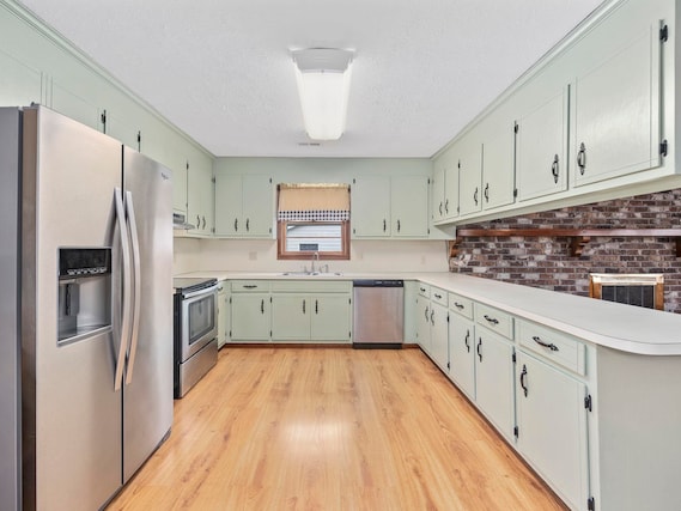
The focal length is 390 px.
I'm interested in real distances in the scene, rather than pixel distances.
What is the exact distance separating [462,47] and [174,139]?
2.71 meters

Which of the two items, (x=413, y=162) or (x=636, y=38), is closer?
(x=636, y=38)

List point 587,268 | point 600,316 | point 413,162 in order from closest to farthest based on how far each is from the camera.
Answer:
1. point 600,316
2. point 587,268
3. point 413,162

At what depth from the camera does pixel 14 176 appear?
1.31 metres

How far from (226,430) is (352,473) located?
3.06 ft

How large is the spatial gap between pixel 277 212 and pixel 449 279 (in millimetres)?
2344

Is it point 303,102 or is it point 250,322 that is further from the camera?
point 250,322

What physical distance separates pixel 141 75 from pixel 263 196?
2398 mm

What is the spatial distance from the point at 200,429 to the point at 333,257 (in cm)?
305

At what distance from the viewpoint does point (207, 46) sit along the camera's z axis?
2214 millimetres

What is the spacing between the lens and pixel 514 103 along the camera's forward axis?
9.36 feet

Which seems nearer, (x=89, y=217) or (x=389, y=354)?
(x=89, y=217)

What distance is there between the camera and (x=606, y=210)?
4.02 m

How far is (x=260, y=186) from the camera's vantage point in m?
4.90

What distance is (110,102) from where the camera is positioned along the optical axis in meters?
2.62

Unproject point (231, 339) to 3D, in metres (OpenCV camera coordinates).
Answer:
(-1.29, 0.99, 4.57)

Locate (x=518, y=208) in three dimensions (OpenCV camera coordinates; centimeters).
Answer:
(128, -34, 289)

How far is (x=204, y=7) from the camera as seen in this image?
1873mm

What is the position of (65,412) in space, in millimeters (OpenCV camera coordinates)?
(-1043, 594, 1439)

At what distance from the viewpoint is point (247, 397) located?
10.1 ft

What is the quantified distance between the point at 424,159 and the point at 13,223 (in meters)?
4.41

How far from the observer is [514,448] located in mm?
2259

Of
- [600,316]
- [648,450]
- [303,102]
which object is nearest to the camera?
[648,450]
